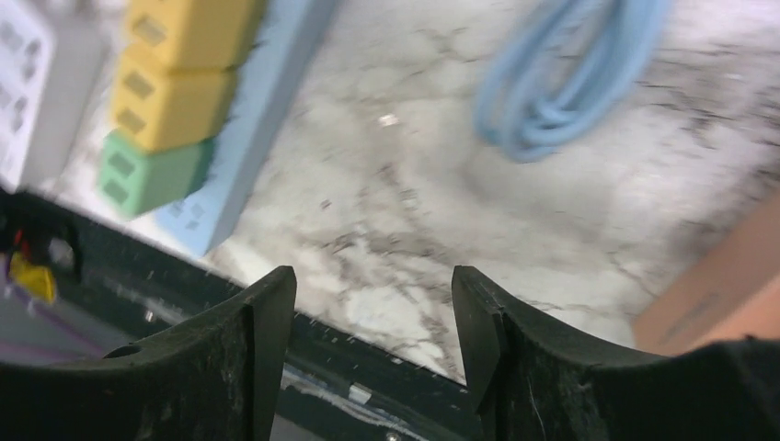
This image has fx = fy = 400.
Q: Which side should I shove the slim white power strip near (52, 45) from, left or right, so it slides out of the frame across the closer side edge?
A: right
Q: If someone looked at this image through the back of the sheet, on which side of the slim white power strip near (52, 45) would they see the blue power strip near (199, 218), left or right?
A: left
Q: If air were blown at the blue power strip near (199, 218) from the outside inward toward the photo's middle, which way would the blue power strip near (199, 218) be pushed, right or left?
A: right
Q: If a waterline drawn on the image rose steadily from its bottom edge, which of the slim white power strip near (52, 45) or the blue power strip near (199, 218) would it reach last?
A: the slim white power strip
